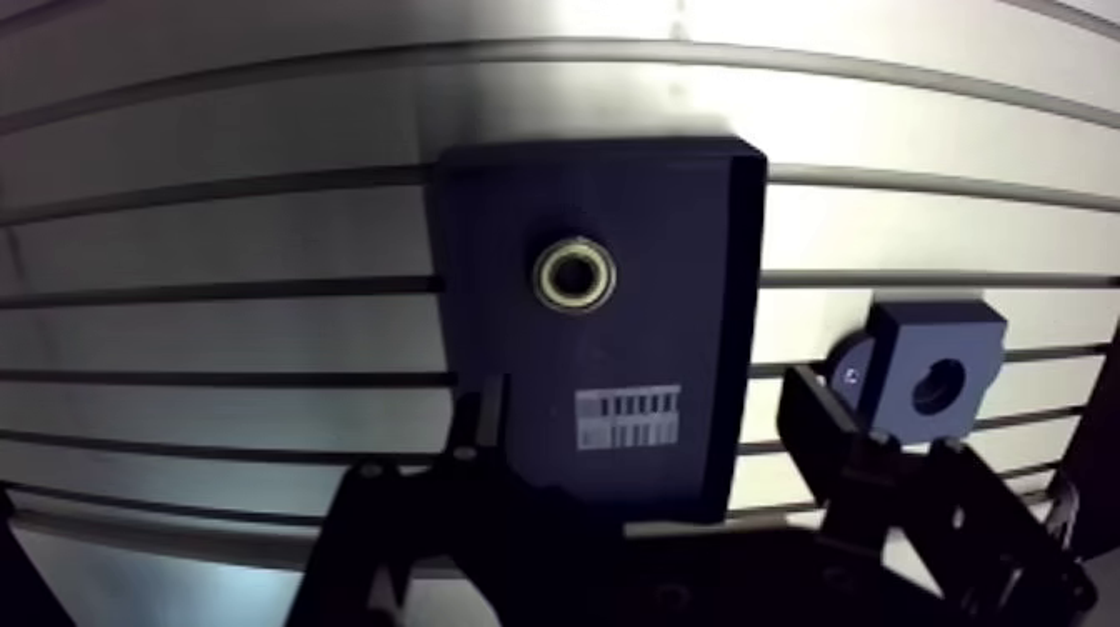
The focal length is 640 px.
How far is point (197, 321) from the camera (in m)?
0.286
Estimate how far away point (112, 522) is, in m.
0.356
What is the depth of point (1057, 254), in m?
0.273
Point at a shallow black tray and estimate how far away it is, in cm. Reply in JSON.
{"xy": [684, 234], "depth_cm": 26.4}
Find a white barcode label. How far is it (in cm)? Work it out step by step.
Location: (629, 417)
Opposite edges: (575, 420), (679, 414)
Size in pixels = sqrt((679 - 575)^2 + (420 - 414)^2) = 104 px
Actual size ≈ 5.1 cm
Depth = focal length * actual size / size in pixels = 640 * 5.1 / 104 = 31.4 cm
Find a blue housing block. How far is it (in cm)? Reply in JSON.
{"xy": [934, 376], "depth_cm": 29.9}
